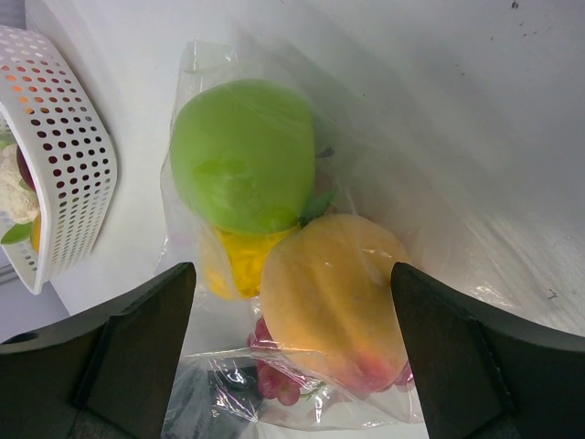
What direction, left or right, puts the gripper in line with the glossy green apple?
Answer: left
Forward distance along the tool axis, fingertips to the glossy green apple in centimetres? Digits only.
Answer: 4.6
